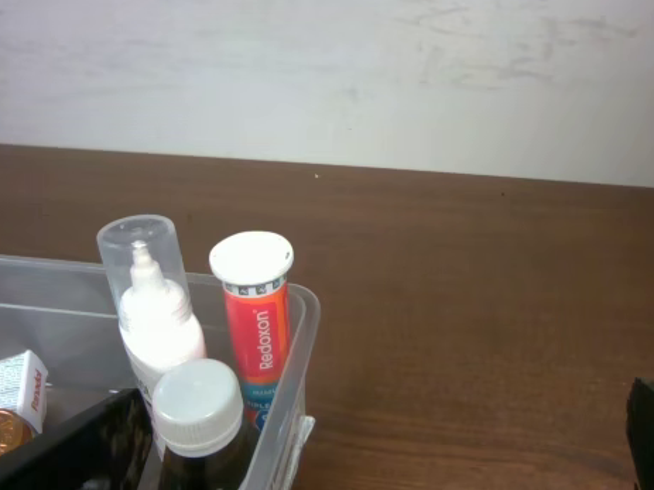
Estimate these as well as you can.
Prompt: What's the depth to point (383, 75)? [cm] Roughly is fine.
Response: About 57 centimetres.

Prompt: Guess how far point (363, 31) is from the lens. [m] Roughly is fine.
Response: The camera is 0.55 metres from point (363, 31).

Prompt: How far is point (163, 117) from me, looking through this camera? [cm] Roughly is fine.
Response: 64 centimetres or so.

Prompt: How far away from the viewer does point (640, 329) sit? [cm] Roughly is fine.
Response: Looks like 34 centimetres.

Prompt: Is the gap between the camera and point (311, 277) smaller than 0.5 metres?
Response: yes

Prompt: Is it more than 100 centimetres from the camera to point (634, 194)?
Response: no

